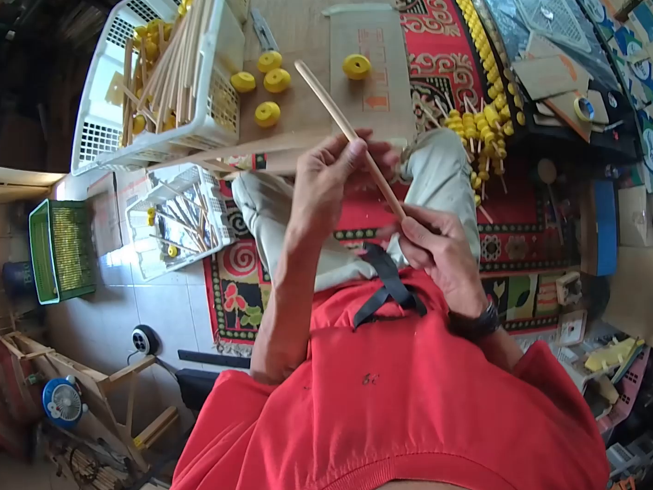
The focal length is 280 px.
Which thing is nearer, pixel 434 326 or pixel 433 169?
pixel 434 326

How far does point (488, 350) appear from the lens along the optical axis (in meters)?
0.302

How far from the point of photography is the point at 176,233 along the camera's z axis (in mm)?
1108

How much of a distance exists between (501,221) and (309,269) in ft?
3.085

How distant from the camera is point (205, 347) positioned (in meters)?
1.193

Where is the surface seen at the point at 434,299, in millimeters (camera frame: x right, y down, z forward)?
(173, 86, 423)

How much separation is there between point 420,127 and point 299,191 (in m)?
0.891

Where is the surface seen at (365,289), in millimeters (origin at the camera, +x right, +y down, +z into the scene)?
(68, 77, 489)

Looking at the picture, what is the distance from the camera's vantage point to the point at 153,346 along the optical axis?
123.8cm

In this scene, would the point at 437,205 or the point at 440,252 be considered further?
the point at 437,205

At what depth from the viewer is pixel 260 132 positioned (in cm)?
47.5

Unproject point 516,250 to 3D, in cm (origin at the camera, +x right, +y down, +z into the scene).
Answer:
(75.4, 1.4, 94.2)

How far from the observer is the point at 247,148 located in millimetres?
483

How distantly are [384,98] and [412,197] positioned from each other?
0.716 feet

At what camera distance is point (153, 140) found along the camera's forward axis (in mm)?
328

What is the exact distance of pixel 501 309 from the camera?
963mm

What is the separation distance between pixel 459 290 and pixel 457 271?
0.028m

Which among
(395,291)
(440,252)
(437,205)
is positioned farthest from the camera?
(437,205)

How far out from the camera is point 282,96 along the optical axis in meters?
0.461

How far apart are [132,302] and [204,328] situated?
0.549 meters

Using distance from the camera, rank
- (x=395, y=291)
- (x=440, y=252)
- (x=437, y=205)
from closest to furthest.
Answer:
(x=440, y=252) < (x=395, y=291) < (x=437, y=205)

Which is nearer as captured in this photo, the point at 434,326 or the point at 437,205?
the point at 434,326

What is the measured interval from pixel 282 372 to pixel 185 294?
108.8cm
